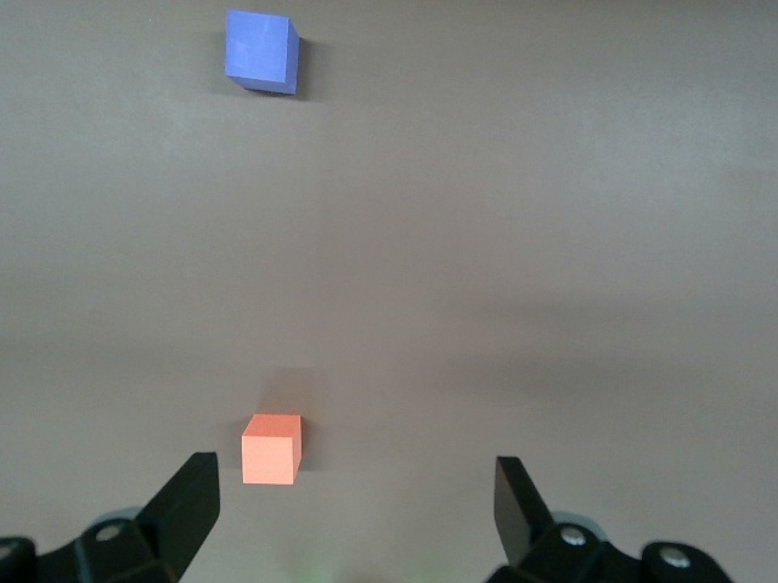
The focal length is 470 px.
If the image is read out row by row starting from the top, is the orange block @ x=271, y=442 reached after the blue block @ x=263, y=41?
Yes.
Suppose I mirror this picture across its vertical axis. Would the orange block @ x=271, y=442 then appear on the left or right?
Right.
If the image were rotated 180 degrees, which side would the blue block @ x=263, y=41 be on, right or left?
Right.
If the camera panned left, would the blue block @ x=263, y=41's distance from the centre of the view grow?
No.
